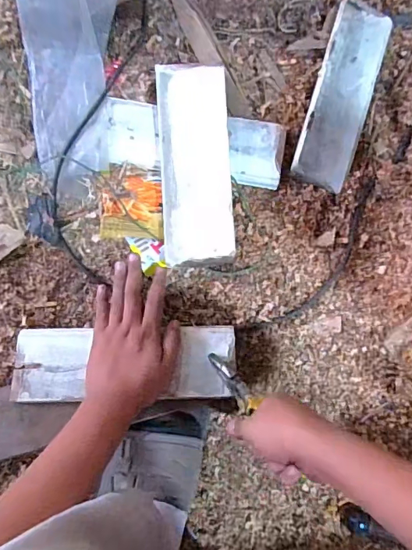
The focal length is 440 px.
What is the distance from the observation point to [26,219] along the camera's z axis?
23.24 inches

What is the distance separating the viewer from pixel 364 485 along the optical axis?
358 mm

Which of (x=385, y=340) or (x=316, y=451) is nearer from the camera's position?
(x=316, y=451)

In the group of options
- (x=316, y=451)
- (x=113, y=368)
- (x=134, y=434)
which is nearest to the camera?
(x=316, y=451)

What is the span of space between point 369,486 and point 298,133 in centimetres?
45.8

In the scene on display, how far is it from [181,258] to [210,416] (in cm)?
22.6

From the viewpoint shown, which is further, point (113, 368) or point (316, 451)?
point (113, 368)

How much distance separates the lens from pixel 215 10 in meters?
0.669

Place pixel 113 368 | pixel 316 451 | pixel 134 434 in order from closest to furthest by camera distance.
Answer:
pixel 316 451
pixel 113 368
pixel 134 434

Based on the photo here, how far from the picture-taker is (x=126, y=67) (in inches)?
24.54

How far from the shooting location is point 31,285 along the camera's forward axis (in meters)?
0.592

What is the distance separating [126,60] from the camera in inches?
24.64

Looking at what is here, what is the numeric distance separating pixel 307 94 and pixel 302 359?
0.377 metres

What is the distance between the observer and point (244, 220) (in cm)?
60.8

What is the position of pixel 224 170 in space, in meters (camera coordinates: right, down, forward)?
(0.024, -0.138, 0.585)

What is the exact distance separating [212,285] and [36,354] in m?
0.244

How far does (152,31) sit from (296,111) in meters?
0.238

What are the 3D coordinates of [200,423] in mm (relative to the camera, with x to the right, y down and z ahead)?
(-8, 205, 608)

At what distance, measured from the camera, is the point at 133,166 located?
0.610 m

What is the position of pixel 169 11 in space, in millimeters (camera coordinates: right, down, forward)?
(-53, -383, 641)

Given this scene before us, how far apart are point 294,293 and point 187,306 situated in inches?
5.78

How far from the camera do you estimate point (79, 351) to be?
56.2 centimetres
